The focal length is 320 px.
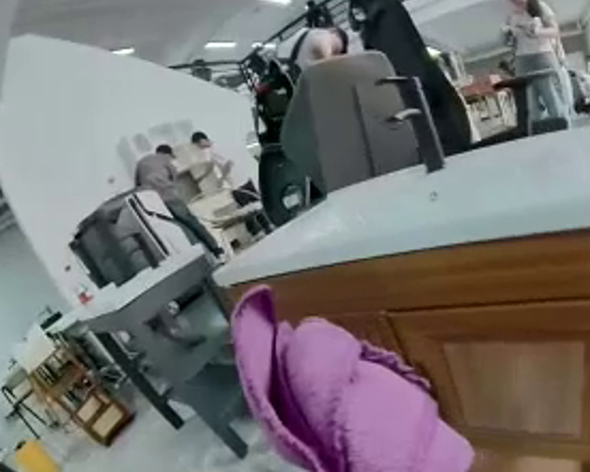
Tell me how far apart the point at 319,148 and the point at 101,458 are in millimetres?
2263

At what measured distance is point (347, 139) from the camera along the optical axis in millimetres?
1014

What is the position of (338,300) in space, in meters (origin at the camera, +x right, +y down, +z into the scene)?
(0.059, 0.088, 0.440)

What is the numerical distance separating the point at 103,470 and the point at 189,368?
49.70 inches

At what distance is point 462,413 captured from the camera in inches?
15.29

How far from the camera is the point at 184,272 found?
1264mm

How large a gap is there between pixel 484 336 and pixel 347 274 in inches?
7.44

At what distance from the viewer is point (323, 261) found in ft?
1.399

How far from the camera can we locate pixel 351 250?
391 millimetres

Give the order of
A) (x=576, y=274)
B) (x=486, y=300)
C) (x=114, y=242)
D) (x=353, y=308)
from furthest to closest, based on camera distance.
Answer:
(x=114, y=242)
(x=353, y=308)
(x=486, y=300)
(x=576, y=274)

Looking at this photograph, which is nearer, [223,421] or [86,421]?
[223,421]

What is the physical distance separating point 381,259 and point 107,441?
2.431 meters

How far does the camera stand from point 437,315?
0.349 meters

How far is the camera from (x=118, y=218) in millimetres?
2707

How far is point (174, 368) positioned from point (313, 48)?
65.79 inches

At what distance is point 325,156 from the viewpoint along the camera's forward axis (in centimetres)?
100.7

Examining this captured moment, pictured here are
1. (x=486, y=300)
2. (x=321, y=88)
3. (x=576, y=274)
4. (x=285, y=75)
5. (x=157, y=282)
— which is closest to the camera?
(x=576, y=274)

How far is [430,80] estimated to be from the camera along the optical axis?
3.492 feet

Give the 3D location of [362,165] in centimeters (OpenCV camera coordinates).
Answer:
(21.1, -23.4, 105.4)

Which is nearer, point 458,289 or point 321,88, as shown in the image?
point 458,289

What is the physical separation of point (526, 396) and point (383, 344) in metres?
0.214

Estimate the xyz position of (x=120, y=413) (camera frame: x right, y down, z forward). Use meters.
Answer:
(-1.282, 1.147, 2.000)

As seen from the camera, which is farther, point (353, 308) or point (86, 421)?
point (86, 421)
